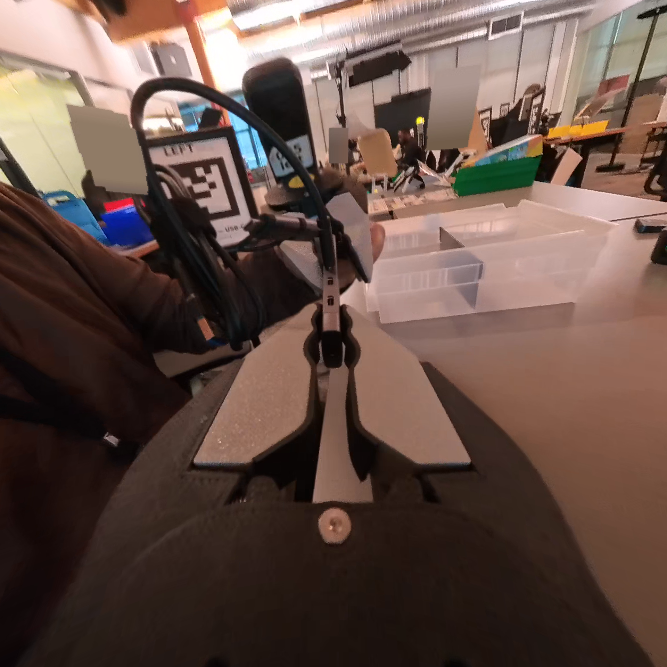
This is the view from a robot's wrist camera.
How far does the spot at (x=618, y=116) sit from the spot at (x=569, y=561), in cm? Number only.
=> 678.8
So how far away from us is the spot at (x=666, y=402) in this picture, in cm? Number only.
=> 23.8
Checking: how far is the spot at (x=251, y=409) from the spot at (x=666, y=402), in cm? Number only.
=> 34.7
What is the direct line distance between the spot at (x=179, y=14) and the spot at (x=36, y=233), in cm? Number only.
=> 554.3
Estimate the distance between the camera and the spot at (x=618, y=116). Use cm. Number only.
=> 420.5
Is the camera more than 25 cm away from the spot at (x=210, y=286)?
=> nope
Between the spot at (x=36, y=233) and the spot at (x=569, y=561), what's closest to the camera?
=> spot at (x=569, y=561)
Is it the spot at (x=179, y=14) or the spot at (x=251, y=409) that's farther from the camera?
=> spot at (x=179, y=14)
